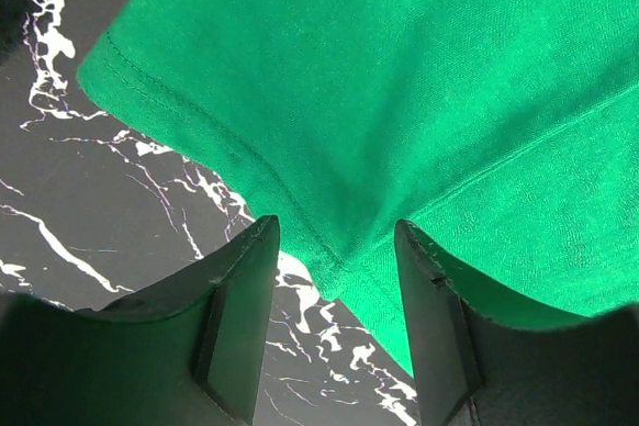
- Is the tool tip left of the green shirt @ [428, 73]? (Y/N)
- Y
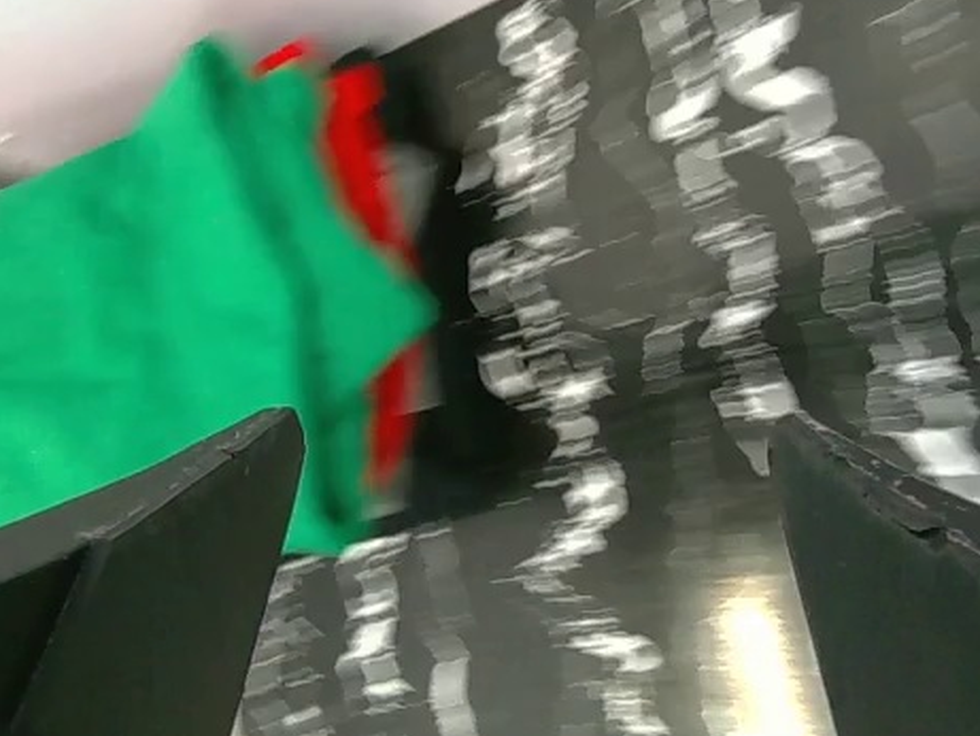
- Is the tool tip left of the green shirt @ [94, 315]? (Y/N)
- N
